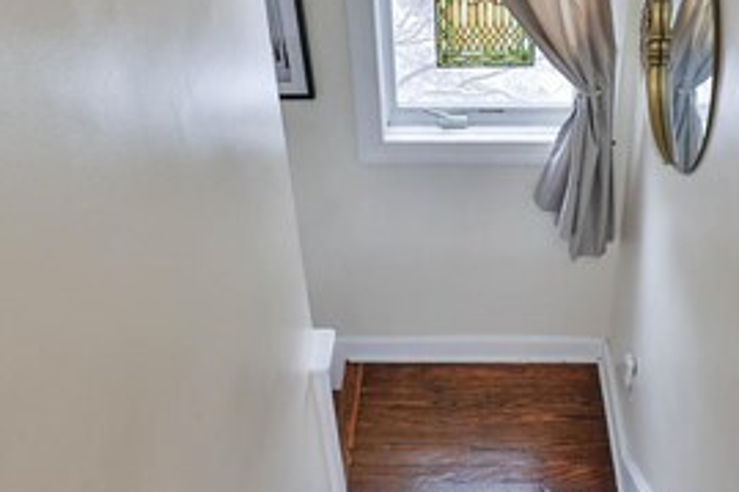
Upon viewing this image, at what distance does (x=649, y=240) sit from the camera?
8.52 feet

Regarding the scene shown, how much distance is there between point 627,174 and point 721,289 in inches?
49.8

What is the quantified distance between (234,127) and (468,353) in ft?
7.70

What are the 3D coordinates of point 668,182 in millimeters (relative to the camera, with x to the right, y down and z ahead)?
(828, -174, 2298)

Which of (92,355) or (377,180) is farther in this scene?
(377,180)

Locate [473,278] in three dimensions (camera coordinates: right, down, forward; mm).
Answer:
(426, 127, 3458)

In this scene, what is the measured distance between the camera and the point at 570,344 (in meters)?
3.59

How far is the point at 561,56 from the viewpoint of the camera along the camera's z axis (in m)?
2.73

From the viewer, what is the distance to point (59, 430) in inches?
36.3

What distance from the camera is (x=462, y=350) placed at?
12.0 ft

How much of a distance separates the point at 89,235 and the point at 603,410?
9.32ft

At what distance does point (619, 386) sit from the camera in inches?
126

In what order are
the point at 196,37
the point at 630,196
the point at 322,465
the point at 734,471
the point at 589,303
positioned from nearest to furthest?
1. the point at 196,37
2. the point at 734,471
3. the point at 322,465
4. the point at 630,196
5. the point at 589,303

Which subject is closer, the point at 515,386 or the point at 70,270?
the point at 70,270

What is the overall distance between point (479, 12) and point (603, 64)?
1.62 ft

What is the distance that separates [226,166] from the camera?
1467 mm

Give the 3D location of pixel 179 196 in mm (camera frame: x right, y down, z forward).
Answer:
(-259, -72, 1249)

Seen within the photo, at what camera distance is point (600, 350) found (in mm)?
3567

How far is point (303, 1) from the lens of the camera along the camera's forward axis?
109 inches

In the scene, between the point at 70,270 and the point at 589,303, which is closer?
the point at 70,270

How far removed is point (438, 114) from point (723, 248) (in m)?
1.52

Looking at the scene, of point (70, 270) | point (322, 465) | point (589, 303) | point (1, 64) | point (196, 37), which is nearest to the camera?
point (1, 64)

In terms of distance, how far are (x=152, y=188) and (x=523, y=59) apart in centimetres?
216
